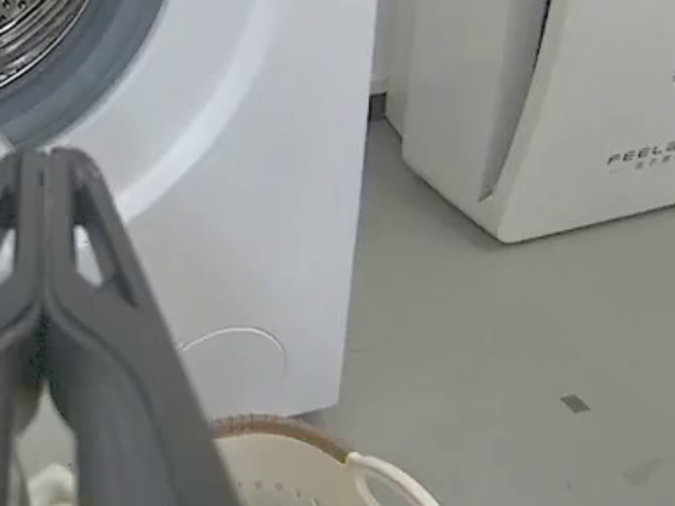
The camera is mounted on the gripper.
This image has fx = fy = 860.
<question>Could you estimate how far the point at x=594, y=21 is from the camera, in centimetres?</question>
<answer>90.7 centimetres</answer>
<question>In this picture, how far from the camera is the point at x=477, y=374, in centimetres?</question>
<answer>90.1 centimetres</answer>
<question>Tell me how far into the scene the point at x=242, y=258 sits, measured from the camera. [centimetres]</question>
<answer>65.6 centimetres</answer>
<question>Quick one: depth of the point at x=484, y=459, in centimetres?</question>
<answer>81.6 centimetres</answer>
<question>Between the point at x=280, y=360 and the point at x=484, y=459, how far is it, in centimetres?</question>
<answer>19.8 centimetres</answer>
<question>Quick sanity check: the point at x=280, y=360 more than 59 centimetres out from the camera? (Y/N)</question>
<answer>Y</answer>
